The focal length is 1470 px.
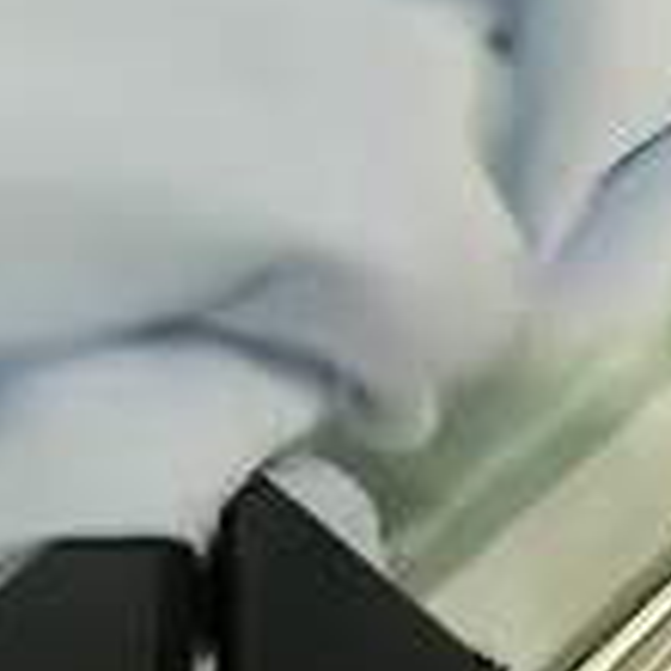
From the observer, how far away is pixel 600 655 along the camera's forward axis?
395mm

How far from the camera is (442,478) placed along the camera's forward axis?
0.34m

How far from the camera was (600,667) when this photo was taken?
1.301 ft

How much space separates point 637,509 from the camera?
0.39m

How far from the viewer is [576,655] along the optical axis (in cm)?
39.2

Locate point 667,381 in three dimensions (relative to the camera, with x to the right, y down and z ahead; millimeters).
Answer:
(84, 11, 378)

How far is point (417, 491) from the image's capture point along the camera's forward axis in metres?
0.33

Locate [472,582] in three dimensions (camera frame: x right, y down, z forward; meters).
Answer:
(0.033, 0.059, 0.356)

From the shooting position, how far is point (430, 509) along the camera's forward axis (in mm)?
338

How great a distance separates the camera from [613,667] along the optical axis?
40.0cm

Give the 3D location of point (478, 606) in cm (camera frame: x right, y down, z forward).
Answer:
(3.4, 6.6, 36.1)

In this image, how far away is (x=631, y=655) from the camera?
403 mm
